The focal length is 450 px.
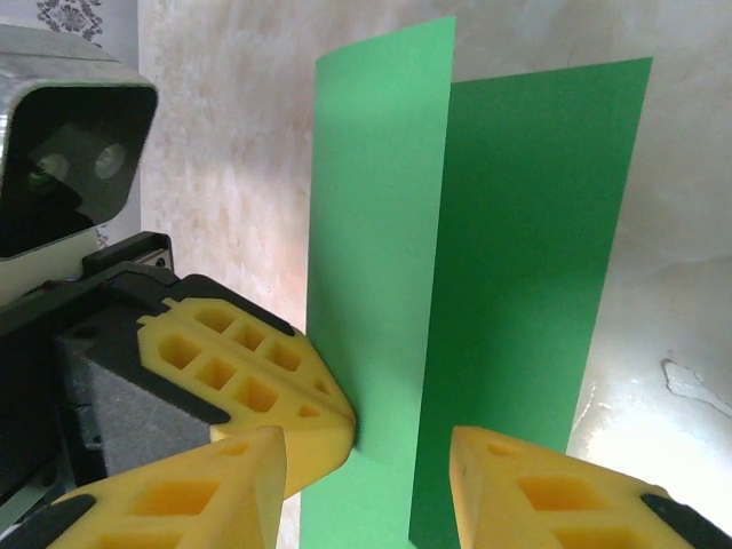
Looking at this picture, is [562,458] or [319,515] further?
[319,515]

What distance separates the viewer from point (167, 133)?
1.575 ft

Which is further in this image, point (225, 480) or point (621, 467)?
point (621, 467)

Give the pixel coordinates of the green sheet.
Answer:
[526, 253]

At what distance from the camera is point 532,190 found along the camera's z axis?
4.97 inches

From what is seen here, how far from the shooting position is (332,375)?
0.450 ft

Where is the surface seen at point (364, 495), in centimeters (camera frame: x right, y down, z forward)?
(-0.1, 6.2, 12.8)

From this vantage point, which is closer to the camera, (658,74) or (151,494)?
(151,494)

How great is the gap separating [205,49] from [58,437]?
334 millimetres

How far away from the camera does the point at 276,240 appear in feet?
0.898

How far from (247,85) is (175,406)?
0.251 meters

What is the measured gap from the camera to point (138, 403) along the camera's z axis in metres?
0.107

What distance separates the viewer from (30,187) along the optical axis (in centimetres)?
10.0

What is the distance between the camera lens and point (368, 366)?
12.1 cm

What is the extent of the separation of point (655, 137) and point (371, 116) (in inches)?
2.63

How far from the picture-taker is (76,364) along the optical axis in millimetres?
111

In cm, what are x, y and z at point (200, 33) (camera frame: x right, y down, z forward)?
(-13.7, -20.4, 37.0)

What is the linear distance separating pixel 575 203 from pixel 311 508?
0.129m
